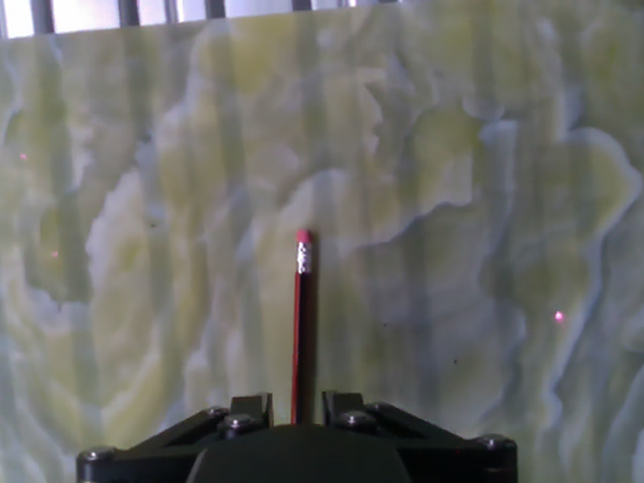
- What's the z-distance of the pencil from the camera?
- About 285 mm.
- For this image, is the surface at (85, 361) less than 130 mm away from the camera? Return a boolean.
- False
